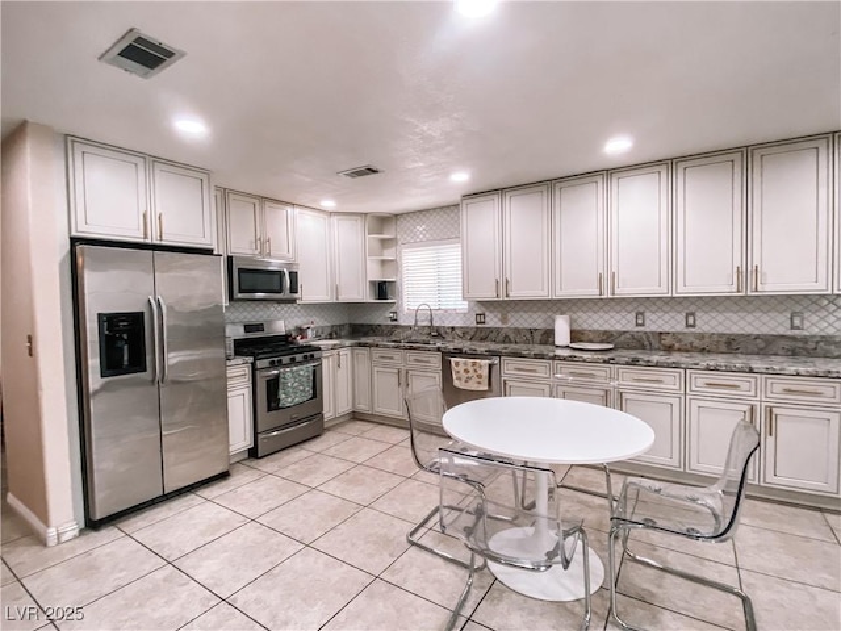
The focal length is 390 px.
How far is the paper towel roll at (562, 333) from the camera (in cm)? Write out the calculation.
Opposite edges: (561, 315), (562, 347)
Physical size ≈ 31.5 cm
Apparent size = √((562 - 561)² + (347 - 315)²) = 32 px
Distance from the camera = focal length × physical size / apparent size = 390 × 31.5 / 32 = 383.9 cm
